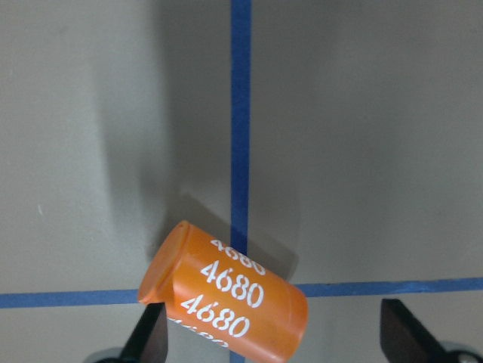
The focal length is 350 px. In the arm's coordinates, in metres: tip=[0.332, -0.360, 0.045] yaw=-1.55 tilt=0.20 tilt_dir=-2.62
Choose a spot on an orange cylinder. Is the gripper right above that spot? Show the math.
Orange cylinder: at (216, 293)
Going straight down, the gripper lands at: (269, 302)
Error right in the picture ~ -0.025 m
Error up in the picture ~ 0.011 m
Picture right, in the arm's axes = (cos(yaw), sin(yaw)) = (cos(-1.55), sin(-1.55)) = (0.021, -1.000)
Picture up, in the arm's axes = (-sin(yaw), cos(yaw)) = (1.000, 0.021)
Move = error right * picture right + error up * picture up = -0.025 * (0.021, -1.000) + 0.011 * (1.000, 0.021) = (0.010, 0.025) m
Goal = tip + move = (0.332, -0.360) + (0.010, 0.025) = (0.342, -0.335) m
Length of the move = sqrt(0.010**2 + 0.025**2) = 0.027 m
Lined up (within 0.02 m)? 0.027 >= 0.02, so no
